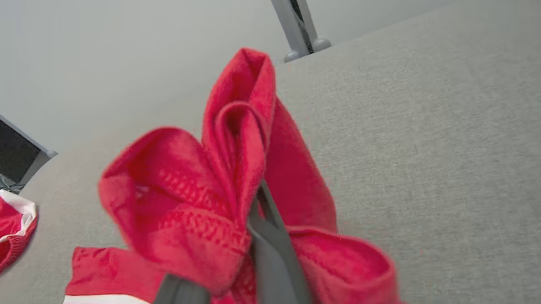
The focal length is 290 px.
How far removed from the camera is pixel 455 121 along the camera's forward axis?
245 millimetres

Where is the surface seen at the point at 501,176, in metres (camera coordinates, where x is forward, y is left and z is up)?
(0.205, -0.149, -0.016)

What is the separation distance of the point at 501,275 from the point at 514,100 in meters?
0.140

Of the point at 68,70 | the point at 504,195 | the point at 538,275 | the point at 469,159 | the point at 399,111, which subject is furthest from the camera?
the point at 68,70

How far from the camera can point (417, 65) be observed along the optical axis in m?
0.310

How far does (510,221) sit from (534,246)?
1.7 centimetres

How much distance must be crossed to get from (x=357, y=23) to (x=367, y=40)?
305 millimetres

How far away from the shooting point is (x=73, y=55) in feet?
2.328

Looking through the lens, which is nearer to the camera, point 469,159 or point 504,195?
point 504,195

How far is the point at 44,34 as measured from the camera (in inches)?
26.30

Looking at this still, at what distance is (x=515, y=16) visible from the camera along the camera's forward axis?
31.4 cm

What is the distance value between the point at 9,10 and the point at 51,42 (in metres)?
0.110

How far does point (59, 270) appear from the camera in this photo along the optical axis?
0.310m

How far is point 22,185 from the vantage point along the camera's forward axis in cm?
148.7

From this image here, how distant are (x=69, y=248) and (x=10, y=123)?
34.68 inches

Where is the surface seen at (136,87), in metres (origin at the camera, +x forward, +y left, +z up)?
(0.783, 0.376, 0.182)

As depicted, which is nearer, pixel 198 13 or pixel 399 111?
pixel 399 111

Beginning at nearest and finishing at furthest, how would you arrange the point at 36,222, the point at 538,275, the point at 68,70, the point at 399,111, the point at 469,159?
the point at 538,275 → the point at 469,159 → the point at 399,111 → the point at 36,222 → the point at 68,70

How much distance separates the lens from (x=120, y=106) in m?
0.832

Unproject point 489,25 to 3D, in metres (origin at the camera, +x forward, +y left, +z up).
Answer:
(0.318, -0.219, 0.128)

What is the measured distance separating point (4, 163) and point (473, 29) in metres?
2.179

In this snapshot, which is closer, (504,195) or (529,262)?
(529,262)

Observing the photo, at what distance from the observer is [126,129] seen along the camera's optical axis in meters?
0.514
